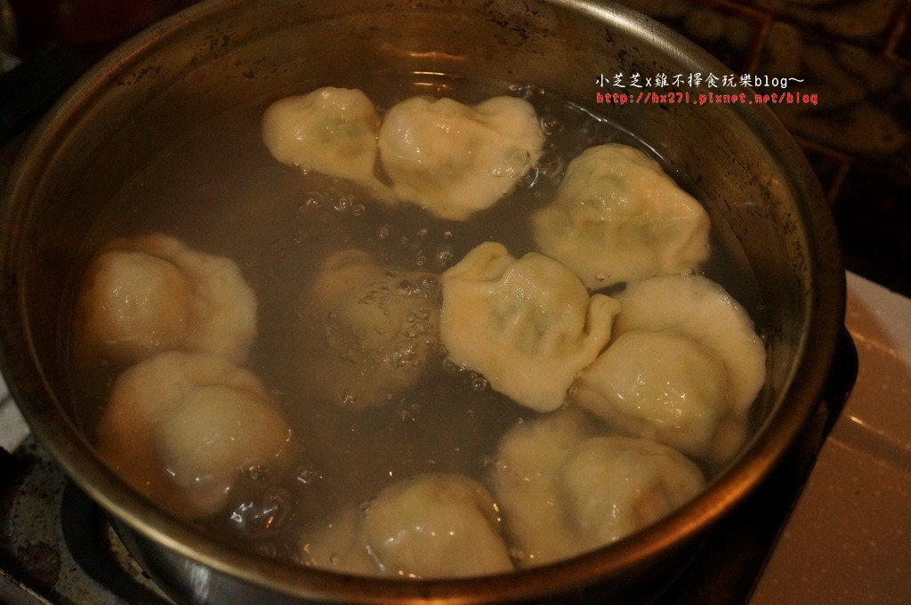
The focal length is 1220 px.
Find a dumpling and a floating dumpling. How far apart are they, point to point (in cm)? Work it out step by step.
Dumpling: pixel (416, 532), depth ≈ 38.4 cm
Floating dumpling: pixel (583, 487), depth ≈ 39.9 cm
Difference across the image ≈ 5.5 cm
Depth difference = 39.9 − 38.4 = 1.5 cm
Straight-line distance = √(difference across the image² + depth difference²) = √(5.5² + 1.5²) = 5.7 cm
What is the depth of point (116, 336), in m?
0.432
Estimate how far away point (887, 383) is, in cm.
50.1
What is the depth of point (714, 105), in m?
0.464
